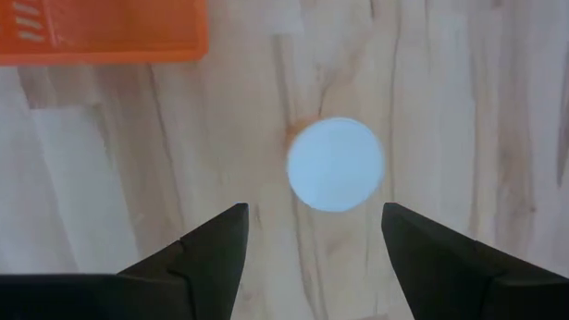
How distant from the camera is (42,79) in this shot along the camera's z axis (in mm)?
184

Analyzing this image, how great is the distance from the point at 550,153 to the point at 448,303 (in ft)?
0.714

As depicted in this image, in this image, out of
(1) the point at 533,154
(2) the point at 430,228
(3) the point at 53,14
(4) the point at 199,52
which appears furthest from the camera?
(1) the point at 533,154

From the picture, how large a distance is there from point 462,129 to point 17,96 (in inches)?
11.40

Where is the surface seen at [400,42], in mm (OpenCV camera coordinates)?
(75, -76, 193)

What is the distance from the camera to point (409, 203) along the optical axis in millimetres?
216

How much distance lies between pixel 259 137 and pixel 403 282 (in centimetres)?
13.2

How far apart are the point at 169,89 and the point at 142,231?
9.9 cm

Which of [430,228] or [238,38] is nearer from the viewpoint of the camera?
[430,228]

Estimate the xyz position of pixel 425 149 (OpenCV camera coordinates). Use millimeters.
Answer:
(98, -7, 208)

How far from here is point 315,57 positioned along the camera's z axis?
19.2cm

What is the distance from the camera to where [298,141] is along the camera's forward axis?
0.443ft

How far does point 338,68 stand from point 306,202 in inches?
3.87

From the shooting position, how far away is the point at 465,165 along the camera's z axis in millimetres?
212

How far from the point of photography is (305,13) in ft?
0.611

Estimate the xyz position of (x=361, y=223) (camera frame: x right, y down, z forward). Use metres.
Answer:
(0.055, 0.046, 0.216)

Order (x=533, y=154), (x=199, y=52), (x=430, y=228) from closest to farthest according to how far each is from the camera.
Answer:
(x=430, y=228) → (x=199, y=52) → (x=533, y=154)

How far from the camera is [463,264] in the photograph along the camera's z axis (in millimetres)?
63

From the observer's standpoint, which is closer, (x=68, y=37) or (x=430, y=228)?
(x=430, y=228)

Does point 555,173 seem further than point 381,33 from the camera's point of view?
Yes

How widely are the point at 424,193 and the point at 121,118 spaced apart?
8.34 inches

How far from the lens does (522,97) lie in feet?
0.674

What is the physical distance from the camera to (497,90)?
0.203 m
